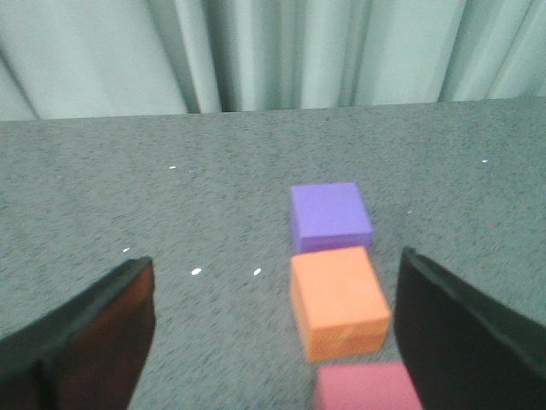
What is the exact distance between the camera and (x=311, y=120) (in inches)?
22.06

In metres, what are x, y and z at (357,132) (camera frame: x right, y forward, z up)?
(0.107, 0.540, 0.069)

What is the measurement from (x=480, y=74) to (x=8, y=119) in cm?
63.2

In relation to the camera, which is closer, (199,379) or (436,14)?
(199,379)

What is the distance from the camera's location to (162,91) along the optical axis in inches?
21.61

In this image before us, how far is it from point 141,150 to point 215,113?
0.116 meters

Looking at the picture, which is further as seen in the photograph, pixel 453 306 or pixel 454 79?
pixel 454 79

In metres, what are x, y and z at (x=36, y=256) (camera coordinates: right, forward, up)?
(-0.228, 0.405, -0.068)

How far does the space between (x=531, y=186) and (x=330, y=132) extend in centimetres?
23.5

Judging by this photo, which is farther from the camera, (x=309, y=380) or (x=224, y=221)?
(x=224, y=221)

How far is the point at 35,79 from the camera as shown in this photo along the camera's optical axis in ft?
1.741

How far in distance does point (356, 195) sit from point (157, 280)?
0.197m

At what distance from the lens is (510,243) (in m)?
0.413

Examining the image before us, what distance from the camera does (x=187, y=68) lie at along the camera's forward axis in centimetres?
55.1

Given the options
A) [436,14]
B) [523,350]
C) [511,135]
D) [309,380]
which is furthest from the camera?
[511,135]

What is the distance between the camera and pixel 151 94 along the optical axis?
0.549 meters

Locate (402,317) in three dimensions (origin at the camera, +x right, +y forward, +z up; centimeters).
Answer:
(3.2, 10.5, -3.3)

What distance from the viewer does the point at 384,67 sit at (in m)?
0.560

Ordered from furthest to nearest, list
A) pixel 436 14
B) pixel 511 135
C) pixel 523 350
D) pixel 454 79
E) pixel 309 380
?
pixel 454 79
pixel 511 135
pixel 436 14
pixel 309 380
pixel 523 350

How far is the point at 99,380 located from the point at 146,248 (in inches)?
13.60

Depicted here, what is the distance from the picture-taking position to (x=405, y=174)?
1.585 ft

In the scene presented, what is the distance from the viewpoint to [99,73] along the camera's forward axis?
52.5 cm

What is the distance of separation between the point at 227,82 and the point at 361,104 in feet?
0.647
